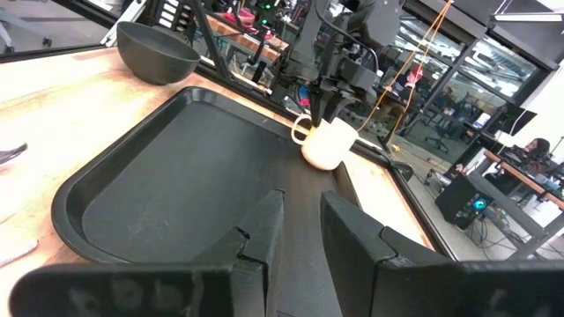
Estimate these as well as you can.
* **fingertip-to-tray at (157,197) distance:** 244 millimetres
